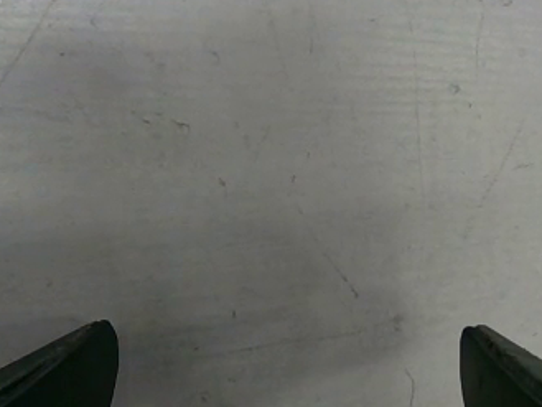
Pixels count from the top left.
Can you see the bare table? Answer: yep
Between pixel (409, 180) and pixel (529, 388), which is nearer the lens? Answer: pixel (529, 388)
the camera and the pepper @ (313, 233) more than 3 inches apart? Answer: no pepper in this image
